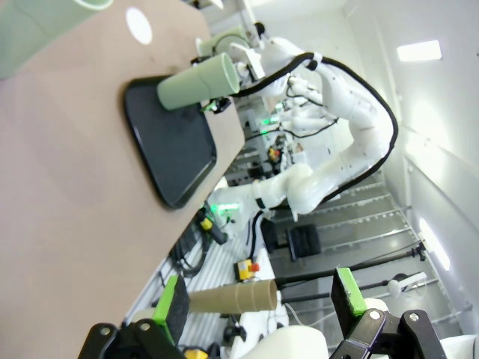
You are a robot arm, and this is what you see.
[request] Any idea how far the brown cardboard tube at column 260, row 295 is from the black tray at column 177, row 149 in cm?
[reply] 42.6 centimeters
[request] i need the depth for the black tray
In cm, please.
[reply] 58.6 centimeters
